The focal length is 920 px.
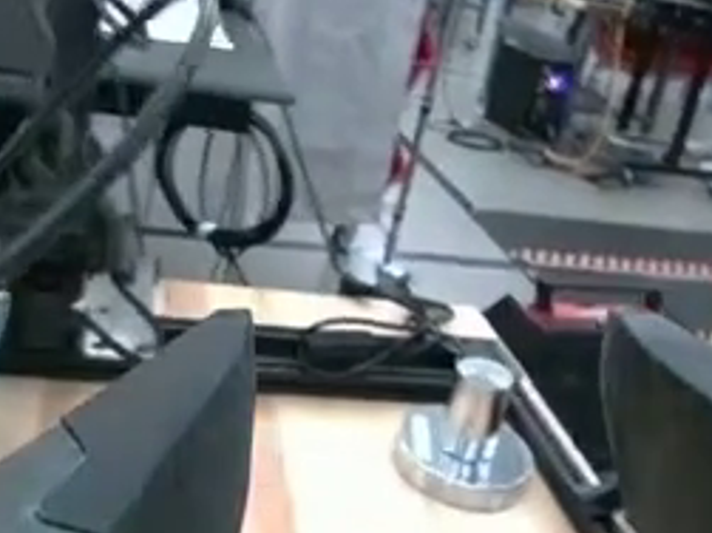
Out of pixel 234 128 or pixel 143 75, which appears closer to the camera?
pixel 143 75

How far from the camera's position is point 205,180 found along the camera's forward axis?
156.6 centimetres

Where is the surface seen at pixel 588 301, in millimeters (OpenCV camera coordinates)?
(568, 83, 2266)

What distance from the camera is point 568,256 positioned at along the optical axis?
3533 millimetres

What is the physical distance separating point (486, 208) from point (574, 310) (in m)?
1.765

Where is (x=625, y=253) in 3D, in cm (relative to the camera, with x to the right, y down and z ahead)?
(108.0, -5.7, 370.7)

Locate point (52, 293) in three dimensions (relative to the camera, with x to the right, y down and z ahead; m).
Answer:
(-0.221, 0.019, 0.665)

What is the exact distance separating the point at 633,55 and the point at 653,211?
39.57 inches

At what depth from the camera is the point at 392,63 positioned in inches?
93.86

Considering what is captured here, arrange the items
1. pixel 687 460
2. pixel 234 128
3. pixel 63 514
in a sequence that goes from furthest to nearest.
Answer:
pixel 234 128
pixel 687 460
pixel 63 514

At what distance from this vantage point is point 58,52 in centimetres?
38.8

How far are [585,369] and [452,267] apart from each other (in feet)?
4.105

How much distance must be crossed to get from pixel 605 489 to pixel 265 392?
257mm

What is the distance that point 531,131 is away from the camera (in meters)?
5.030

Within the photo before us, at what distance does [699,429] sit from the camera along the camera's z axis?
0.274 feet

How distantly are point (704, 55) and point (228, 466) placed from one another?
5148 millimetres

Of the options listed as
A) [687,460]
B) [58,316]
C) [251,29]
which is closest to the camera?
[687,460]

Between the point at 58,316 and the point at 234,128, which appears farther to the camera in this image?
the point at 234,128

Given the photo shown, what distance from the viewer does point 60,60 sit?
0.388 metres

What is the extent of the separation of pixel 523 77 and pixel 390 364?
4560 mm

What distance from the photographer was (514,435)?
701 mm

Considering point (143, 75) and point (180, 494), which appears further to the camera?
point (143, 75)

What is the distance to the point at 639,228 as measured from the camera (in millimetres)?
4065
